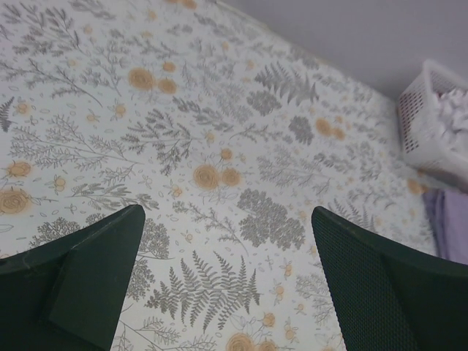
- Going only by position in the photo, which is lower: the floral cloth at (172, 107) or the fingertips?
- the fingertips
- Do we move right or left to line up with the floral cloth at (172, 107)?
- left
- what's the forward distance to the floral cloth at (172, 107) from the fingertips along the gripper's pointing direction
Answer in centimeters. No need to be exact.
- 29 cm
